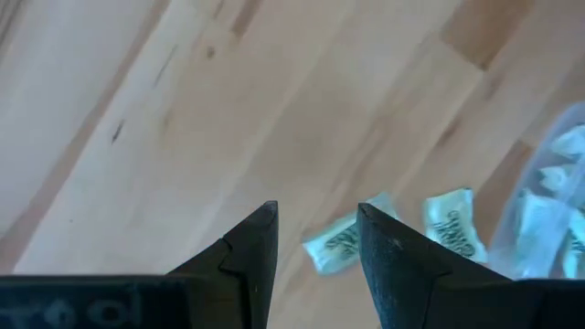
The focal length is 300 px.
Which way should the gripper move sideways to back away from the thin packet seen at <448, 208>, right or left, from the camera's view?
Left
Keeping the pale green sachet seen at <332, 247> visible while masking the thin packet seen at <448, 208>, from which side of the image should a card slide in: right or left?
Right
